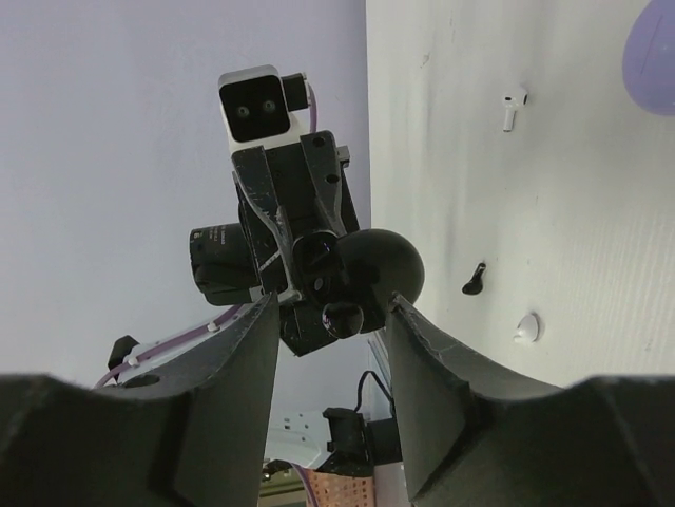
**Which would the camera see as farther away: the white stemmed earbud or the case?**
The white stemmed earbud is further away.

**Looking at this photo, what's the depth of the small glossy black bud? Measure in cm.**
About 15 centimetres from the camera.

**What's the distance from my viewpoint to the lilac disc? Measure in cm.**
I'd say 16 centimetres.

